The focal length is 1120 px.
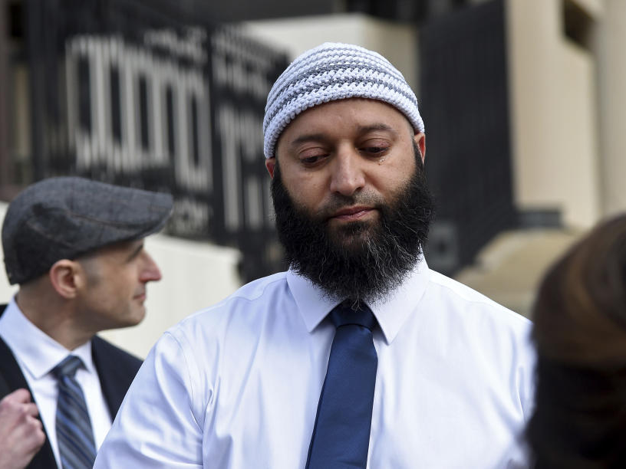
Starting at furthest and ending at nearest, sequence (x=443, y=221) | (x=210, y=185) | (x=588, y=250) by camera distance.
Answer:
1. (x=443, y=221)
2. (x=210, y=185)
3. (x=588, y=250)

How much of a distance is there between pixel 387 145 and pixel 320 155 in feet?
0.52

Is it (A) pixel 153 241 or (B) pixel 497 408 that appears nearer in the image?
(B) pixel 497 408

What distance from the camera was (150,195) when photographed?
3945mm

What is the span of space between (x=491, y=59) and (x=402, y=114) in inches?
361

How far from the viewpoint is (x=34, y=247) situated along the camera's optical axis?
146 inches

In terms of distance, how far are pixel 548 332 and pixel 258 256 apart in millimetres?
7712

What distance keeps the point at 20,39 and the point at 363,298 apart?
34.8 ft

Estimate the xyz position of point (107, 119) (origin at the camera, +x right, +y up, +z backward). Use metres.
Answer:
(-1.41, 0.79, -7.68)

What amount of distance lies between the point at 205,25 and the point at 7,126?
2.58m

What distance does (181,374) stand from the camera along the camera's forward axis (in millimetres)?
2413

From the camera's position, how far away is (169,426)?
7.78 ft

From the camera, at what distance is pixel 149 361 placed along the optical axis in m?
2.50

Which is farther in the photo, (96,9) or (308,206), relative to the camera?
(96,9)

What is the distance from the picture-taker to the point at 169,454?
2.35 metres

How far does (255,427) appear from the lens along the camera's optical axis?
2.35 m

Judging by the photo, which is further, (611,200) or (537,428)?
(611,200)

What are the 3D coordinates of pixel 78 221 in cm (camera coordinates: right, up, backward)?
(-79, 4, -375)

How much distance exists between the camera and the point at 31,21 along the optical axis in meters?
6.97

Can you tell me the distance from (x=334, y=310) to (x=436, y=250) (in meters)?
7.95

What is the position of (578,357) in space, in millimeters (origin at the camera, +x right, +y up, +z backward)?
(345, -160, -1455)

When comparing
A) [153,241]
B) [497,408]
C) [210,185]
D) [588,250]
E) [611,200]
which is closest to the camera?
[588,250]

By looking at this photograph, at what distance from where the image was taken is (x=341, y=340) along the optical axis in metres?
2.48
